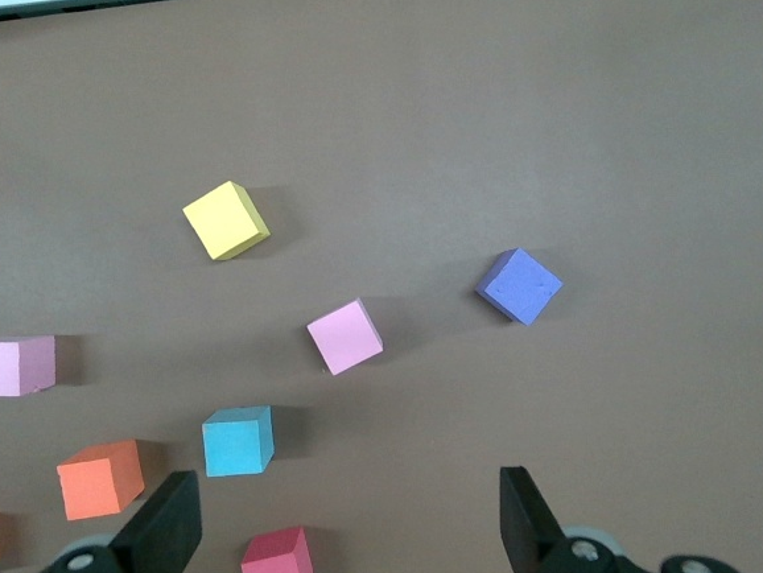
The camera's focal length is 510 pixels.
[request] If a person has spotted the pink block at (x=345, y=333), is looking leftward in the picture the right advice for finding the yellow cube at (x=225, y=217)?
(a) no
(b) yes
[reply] (b) yes
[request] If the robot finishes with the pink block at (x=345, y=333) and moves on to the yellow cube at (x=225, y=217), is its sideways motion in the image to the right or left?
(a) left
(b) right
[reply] (a) left
